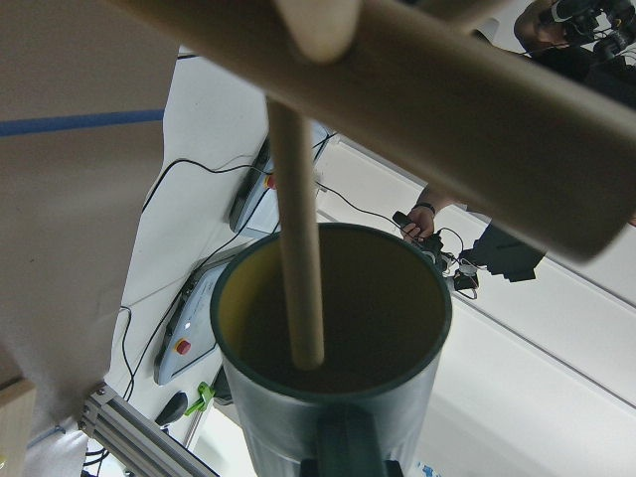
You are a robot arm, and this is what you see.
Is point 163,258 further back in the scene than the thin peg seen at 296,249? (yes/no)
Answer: Yes
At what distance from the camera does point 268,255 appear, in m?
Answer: From the viewpoint of this photo, point 268,255 is 0.157 metres away.
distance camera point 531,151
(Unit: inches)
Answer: Relative to the camera, point 531,151 sits at a depth of 3.0 inches.
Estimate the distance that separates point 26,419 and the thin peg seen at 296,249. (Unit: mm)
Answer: The distance separating point 26,419 and the thin peg seen at 296,249 is roughly 483 millimetres.
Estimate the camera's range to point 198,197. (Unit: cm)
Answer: Point 198,197 is at a depth of 75.0 centimetres.
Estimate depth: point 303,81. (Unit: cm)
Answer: Seen from the camera, point 303,81 lies at a depth of 8.2 centimetres.
